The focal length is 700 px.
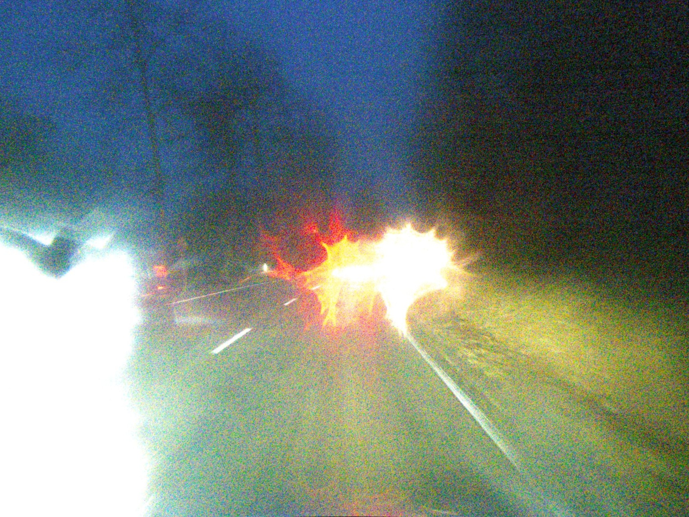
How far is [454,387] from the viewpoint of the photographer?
838 cm

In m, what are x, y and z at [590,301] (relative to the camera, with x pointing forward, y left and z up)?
(11.41, -4.03, -0.68)

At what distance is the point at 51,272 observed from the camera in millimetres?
9720

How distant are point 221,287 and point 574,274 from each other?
67.4 feet

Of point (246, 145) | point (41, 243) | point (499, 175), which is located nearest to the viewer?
point (41, 243)

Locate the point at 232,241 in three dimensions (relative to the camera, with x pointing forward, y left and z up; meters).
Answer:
(54.03, 8.69, 1.26)

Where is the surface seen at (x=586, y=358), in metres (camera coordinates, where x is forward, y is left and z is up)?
(8.88, -3.08, -1.21)

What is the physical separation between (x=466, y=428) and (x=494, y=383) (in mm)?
1645

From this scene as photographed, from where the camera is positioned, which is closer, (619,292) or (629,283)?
(619,292)

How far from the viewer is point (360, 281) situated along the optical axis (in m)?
28.2

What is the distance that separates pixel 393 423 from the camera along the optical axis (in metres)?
6.50

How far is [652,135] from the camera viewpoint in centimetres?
1530

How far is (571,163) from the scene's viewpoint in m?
20.3

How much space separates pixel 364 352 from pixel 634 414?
17.6 ft

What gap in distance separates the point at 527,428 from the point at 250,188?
53.3 m

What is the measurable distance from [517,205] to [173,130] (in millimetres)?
18994

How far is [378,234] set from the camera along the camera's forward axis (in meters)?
28.0

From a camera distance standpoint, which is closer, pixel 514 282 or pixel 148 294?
pixel 148 294

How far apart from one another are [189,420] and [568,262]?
41.5 feet

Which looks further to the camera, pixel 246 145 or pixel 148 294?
pixel 246 145

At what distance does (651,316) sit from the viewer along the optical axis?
29.7ft

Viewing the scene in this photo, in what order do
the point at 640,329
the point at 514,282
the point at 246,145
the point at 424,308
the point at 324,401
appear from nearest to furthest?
the point at 324,401, the point at 640,329, the point at 514,282, the point at 424,308, the point at 246,145

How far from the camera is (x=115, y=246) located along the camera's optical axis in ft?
37.9
